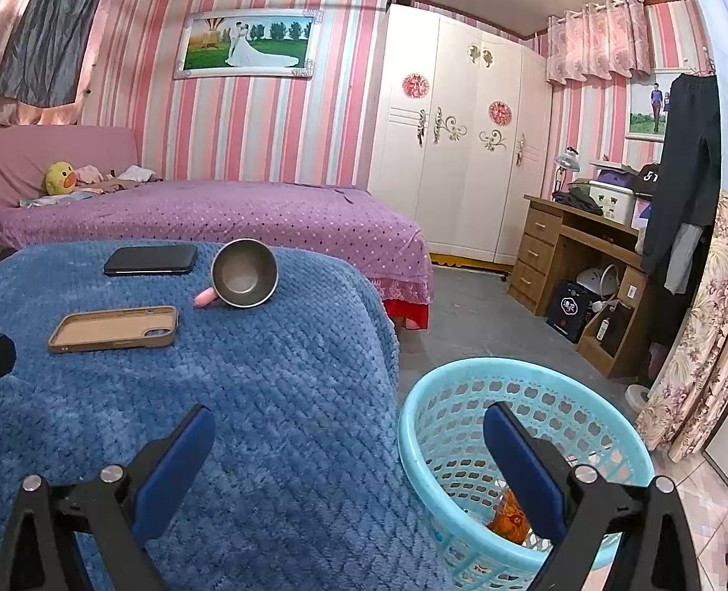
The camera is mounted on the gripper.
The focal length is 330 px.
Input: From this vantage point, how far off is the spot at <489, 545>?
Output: 0.134 m
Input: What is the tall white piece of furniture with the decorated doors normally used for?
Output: It is normally used for storing clothes.
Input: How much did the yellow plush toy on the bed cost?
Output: Can't tell from the photo
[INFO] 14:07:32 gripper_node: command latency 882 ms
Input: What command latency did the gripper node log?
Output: 882 ms
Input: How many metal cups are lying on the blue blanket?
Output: One
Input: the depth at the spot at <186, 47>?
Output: 2.137 m
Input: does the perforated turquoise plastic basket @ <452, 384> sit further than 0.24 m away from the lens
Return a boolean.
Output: true
